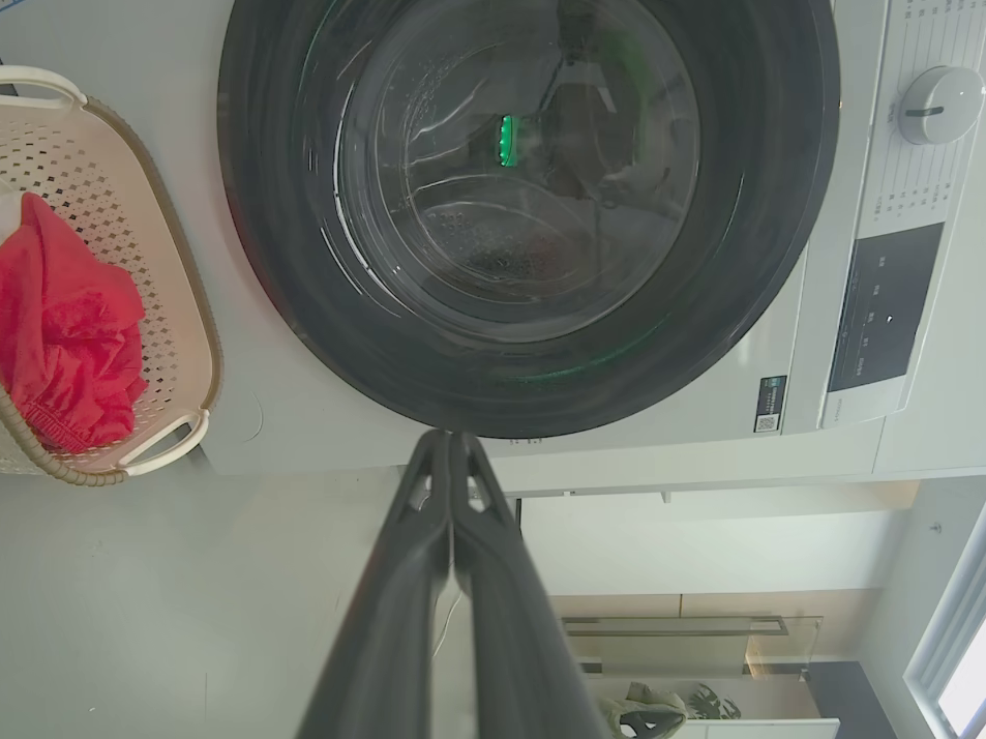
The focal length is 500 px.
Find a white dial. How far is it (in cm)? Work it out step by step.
Pixel: (939, 101)
Opposite edges: (900, 105), (981, 105)
Size in the image = 981 - 900 = 81 px
Real size ≈ 5.4 cm
Distance = focal length * real size / size in the image = 500 * 5.4 / 81 = 33.3 cm
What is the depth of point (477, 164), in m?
0.413
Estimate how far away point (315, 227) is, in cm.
39.9
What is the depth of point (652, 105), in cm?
36.8
